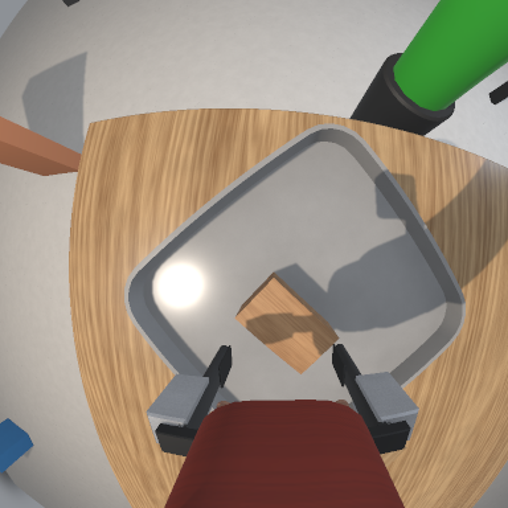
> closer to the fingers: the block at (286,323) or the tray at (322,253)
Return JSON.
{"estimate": "block"}
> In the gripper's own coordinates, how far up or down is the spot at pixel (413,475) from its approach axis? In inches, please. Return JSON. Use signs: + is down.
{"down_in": 10}
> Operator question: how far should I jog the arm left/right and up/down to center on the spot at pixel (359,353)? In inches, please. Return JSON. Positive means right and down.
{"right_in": 3, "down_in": 1}
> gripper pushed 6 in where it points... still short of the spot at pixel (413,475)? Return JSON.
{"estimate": false}
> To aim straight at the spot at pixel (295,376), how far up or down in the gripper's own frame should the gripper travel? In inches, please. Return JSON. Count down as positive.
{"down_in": 2}
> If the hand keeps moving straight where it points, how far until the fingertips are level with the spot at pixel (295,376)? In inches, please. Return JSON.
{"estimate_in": 2}
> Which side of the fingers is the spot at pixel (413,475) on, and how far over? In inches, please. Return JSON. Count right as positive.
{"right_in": 7}
